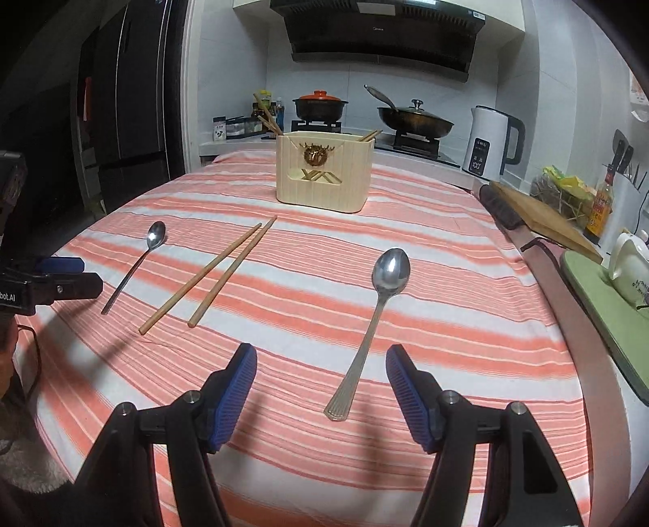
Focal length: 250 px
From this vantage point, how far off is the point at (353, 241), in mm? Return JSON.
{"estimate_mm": 332}

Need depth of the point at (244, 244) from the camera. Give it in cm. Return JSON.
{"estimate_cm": 31.6}

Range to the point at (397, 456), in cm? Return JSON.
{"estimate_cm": 12.4}

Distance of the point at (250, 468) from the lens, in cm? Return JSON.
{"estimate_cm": 11.4}

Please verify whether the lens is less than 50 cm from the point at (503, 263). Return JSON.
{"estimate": true}

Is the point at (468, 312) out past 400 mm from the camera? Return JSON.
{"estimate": false}

